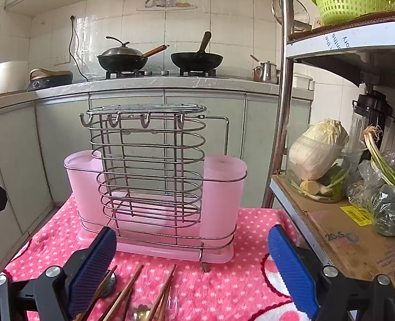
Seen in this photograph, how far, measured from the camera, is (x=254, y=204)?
121.2 centimetres

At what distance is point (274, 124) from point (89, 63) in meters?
1.394

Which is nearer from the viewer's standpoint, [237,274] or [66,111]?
[237,274]

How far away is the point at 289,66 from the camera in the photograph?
0.509 meters

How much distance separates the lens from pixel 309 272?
0.234 ft

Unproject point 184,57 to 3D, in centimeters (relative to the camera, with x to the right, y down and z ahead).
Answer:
(-7.0, -57.9, 109.8)

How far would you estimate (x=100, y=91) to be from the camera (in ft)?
3.087

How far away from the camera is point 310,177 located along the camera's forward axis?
45.7cm

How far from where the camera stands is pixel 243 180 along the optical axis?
0.271 m

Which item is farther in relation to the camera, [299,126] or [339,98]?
[339,98]

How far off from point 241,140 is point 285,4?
2.330ft

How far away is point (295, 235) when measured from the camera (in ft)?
1.334

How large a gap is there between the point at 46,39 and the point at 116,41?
2.274 ft

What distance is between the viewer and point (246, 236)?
0.377 metres

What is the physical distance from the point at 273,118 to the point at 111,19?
1378 millimetres

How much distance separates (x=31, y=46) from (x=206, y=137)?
1.771m

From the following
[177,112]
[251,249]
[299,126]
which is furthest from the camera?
[299,126]

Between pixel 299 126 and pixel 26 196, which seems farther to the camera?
pixel 26 196

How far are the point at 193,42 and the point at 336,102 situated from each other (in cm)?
106.4

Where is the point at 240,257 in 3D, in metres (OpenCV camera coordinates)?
(0.074, 0.165, 0.330)

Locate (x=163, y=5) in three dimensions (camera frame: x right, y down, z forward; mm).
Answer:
(-238, -1160, 1260)

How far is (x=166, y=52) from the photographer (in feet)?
4.586

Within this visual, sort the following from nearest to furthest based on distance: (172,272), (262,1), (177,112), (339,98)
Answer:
(177,112)
(172,272)
(339,98)
(262,1)
